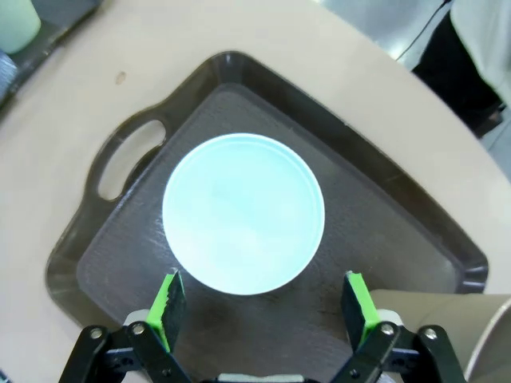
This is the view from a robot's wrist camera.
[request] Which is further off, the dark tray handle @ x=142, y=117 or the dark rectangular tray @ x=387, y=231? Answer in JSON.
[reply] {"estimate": "dark rectangular tray"}
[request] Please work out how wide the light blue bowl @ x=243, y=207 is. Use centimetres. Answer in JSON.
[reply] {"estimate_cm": 11.1}
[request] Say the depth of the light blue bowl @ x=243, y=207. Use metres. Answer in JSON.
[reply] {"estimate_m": 0.199}
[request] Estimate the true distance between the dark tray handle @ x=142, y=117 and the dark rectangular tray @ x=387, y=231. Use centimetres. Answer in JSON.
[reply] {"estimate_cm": 24.9}
